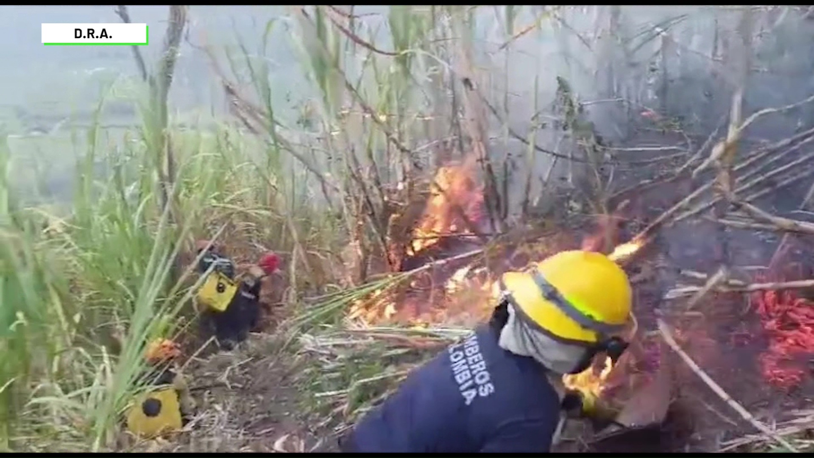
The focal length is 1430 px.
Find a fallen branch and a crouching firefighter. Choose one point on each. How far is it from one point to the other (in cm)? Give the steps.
Fallen branch: pixel (720, 389), depth ≈ 376.5 cm
Crouching firefighter: pixel (508, 366), depth ≈ 335.3 cm
Offset in the image plane ≈ 59.4 cm
Depth offset = 376.5 − 335.3 = 41.2 cm
Straight-line distance = √(offset in the image plane² + depth offset²) = √(59.4² + 41.2²) = 72.3 cm
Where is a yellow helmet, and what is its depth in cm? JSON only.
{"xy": [572, 296], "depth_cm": 328.0}
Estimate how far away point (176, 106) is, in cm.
382.6
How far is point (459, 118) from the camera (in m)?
3.926
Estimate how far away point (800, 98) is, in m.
3.959
